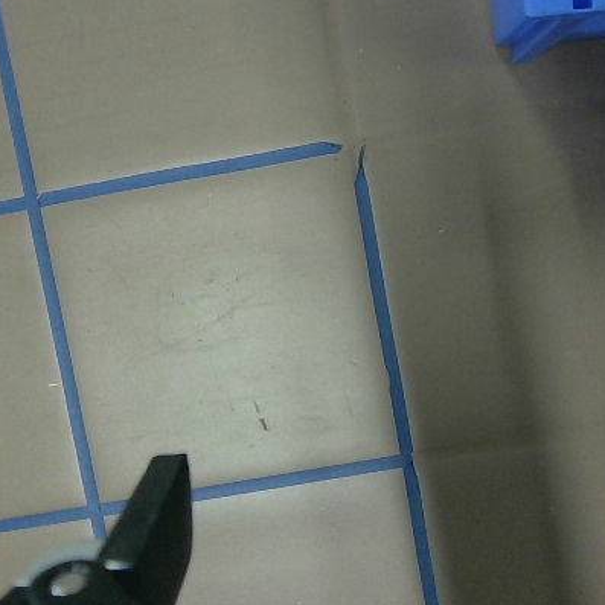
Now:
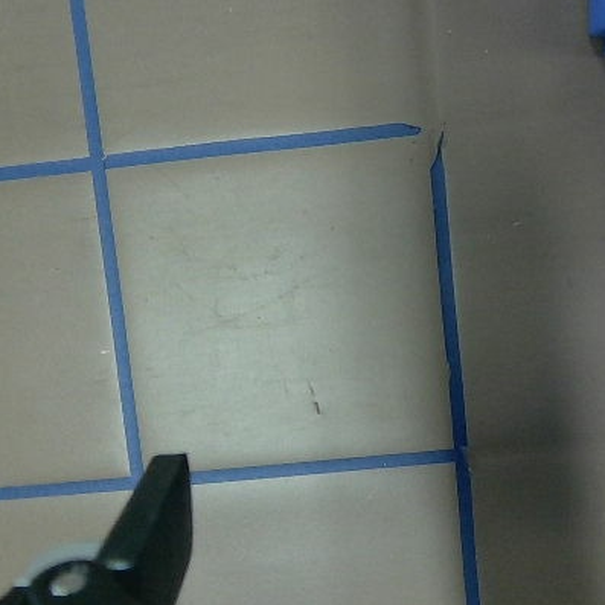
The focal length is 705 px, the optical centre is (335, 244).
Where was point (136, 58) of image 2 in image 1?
[62, 98]
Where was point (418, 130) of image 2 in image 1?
[339, 147]
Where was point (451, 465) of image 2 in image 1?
[399, 471]
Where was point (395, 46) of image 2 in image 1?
[310, 69]
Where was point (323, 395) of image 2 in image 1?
[269, 411]
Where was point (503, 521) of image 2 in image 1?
[454, 523]
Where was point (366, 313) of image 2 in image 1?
[304, 328]
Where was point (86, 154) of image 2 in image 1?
[20, 194]
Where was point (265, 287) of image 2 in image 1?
[204, 310]
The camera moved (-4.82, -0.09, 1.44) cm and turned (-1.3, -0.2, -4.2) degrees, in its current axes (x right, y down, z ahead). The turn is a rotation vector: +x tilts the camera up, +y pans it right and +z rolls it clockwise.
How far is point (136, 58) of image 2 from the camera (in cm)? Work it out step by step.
Match in image 1: (62, 98)
Lens distortion: small
With the camera's turn undone = (62, 98) rotated by (1.3, 0.2, 4.2) degrees = (75, 62)
Shift in x = 75 - 136 = -61 px
Pixels from centre = 75 - 335 = -260 px
Depth = (focal length * move right - pixels from centre * move ahead) / shift = (705 * (-4.82) - (-260) * 1.44) / (-61) = (-3398.1 - (-374.4)) / (-61) = -3023.7 / (-61) = 49.6 cm
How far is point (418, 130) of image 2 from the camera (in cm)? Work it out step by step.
Match in image 1: (339, 147)
Lens distortion: small
With the camera's turn undone = (339, 147) rotated by (1.3, 0.2, 4.2) degrees = (349, 131)
Shift in x = 349 - 418 = -69 px
Pixels from centre = 349 - 335 = 14 px
Depth = (focal length * move right - pixels from centre * move ahead) / shift = (705 * (-4.82) - 14 * 1.44) / (-69) = (-3398.1 - 20.16) / (-69) = -3418.26 / (-69) = 49.5 cm
